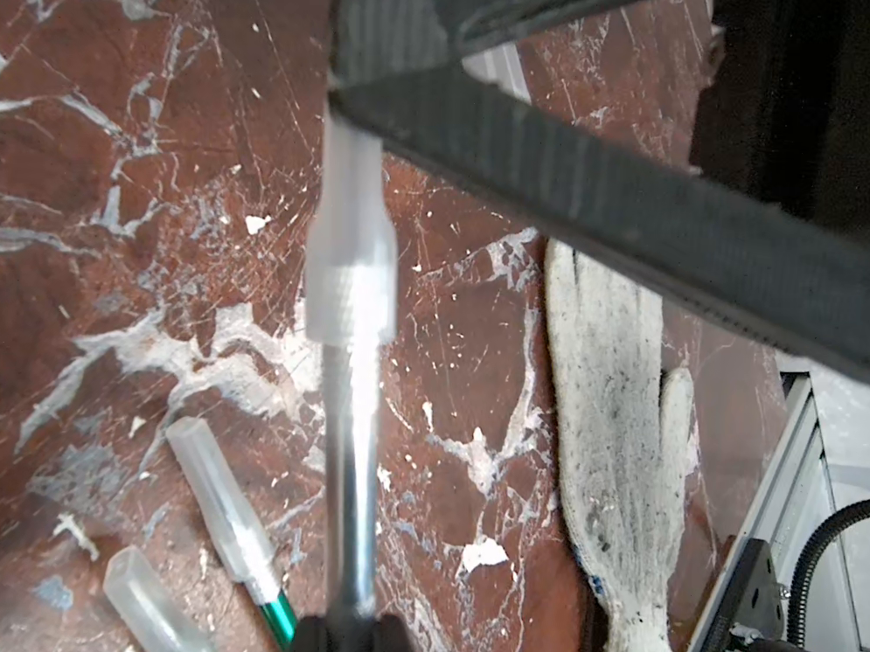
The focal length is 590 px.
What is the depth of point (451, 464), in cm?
21.6
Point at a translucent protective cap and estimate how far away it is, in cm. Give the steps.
Position in the image: (233, 523)
Opposite edges: (183, 419), (269, 601)
Size in the image = sqrt((269 - 183)^2 + (601 - 419)^2) = 201 px
Real size ≈ 5.1 cm
Distance = focal length * real size / size in the image = 590 * 5.1 / 201 = 15.0 cm
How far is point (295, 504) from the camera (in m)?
0.17
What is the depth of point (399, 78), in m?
0.07
